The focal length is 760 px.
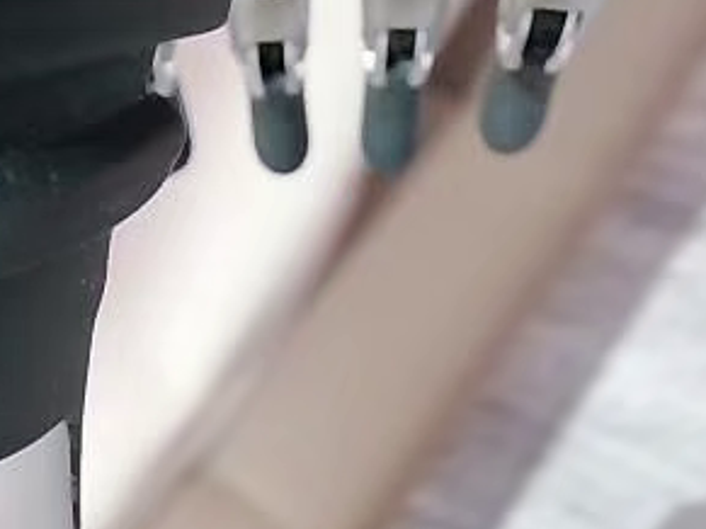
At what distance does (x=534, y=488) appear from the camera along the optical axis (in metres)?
0.553

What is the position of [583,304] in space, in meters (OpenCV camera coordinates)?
(0.179, 0.033, 0.617)

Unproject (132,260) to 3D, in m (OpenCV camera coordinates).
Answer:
(-0.086, -0.002, 0.292)

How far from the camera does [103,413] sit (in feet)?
0.956

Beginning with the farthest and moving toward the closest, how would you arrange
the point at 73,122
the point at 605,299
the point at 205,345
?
the point at 605,299 → the point at 205,345 → the point at 73,122

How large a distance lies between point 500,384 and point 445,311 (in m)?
0.241

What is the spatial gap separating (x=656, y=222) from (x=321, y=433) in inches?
15.97

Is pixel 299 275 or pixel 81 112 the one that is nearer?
pixel 81 112

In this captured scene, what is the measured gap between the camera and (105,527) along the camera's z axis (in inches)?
11.80

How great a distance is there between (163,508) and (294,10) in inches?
9.54

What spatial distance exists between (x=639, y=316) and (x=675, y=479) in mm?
126

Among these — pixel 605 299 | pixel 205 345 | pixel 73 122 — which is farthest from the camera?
pixel 605 299

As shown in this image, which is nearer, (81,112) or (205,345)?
(81,112)

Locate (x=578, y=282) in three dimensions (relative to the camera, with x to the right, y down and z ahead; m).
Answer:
(0.178, 0.016, 0.625)

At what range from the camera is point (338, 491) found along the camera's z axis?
340 millimetres

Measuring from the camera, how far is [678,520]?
0.532 meters

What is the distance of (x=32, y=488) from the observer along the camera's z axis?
62mm

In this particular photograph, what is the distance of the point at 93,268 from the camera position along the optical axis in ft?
0.206

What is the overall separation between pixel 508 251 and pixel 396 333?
7.1cm

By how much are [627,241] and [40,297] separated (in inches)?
24.74

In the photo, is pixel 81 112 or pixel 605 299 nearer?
pixel 81 112

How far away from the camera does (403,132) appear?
7.52 inches

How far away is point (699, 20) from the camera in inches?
17.34
